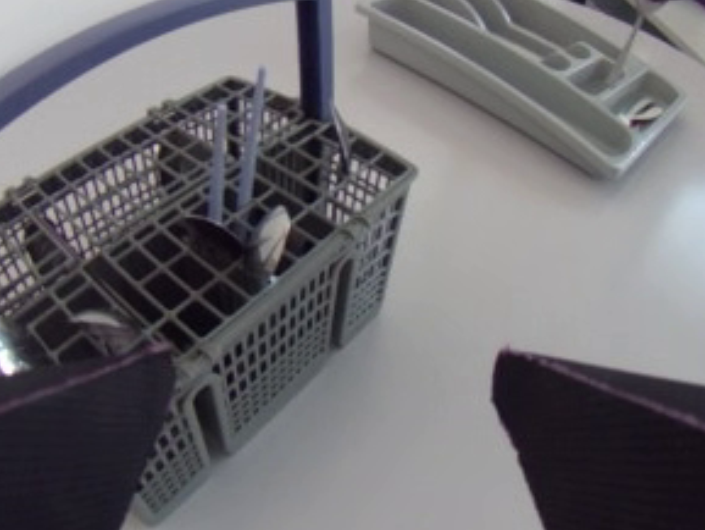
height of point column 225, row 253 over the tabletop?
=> 12.0 cm
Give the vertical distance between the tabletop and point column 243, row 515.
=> 0.0 cm
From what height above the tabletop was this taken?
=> 29.8 cm
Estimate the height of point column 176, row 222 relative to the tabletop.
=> 12.0 cm
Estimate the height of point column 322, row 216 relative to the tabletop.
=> 12.0 cm
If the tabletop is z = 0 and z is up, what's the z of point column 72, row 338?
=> 12.1 cm
